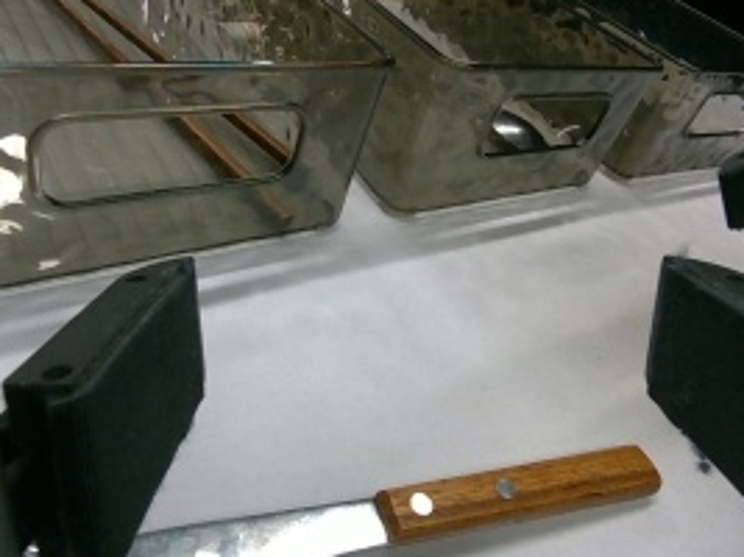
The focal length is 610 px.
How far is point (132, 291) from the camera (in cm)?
8.6
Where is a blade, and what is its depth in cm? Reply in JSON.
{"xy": [254, 547], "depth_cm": 13.9}
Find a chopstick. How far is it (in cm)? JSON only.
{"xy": [268, 143], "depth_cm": 27.1}
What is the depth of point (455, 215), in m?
0.293
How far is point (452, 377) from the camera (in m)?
0.213
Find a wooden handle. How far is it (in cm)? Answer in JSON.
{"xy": [433, 508], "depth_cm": 15.7}
